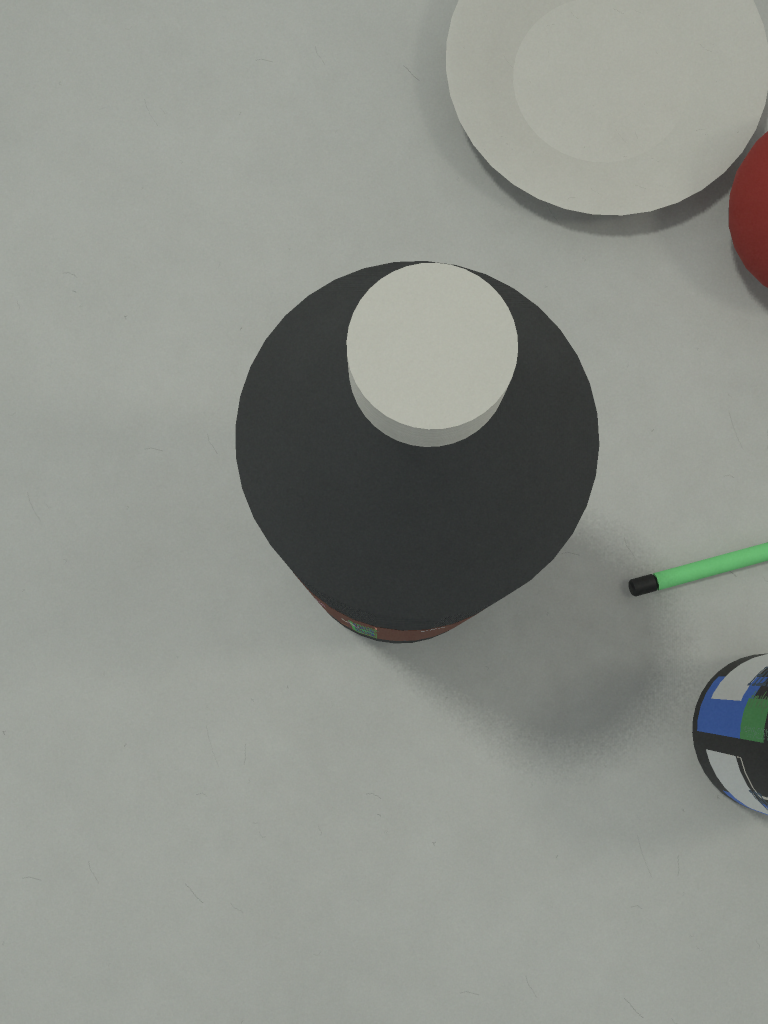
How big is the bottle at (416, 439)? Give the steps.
Physical size ≈ 8.6 cm
Edges: (264, 535), (569, 344)
Size in the image = √((569 - 264)² + (535 - 344)²) = 360 px
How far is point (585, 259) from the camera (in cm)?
53.0
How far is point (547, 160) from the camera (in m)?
0.527
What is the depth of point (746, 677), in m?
0.453
